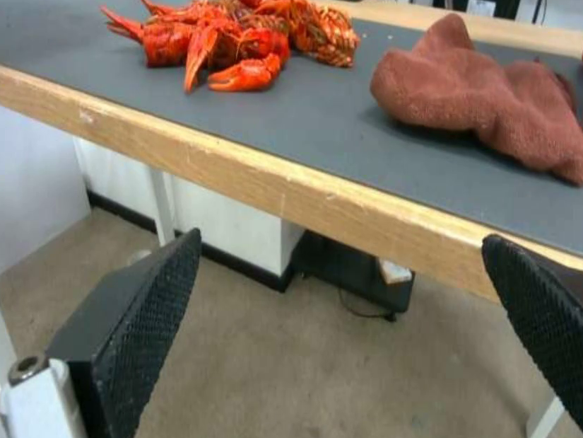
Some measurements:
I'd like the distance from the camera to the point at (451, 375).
That's 99.8 cm.

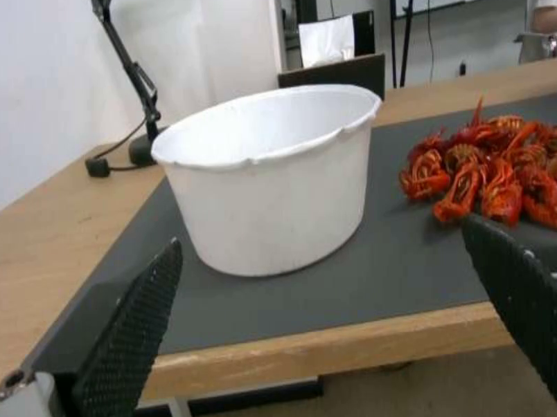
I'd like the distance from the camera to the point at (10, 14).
That's 79.4 cm.

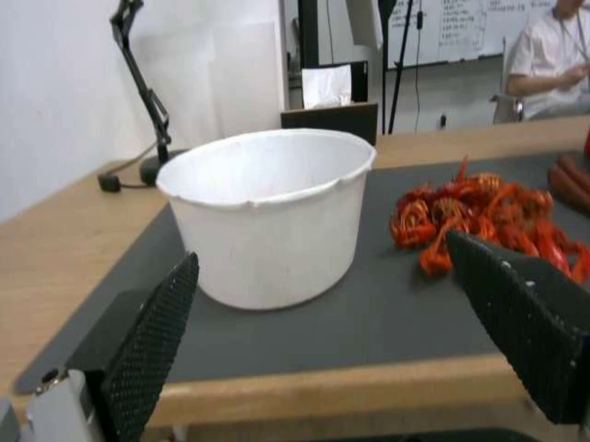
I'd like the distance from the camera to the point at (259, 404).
That's 22.4 cm.

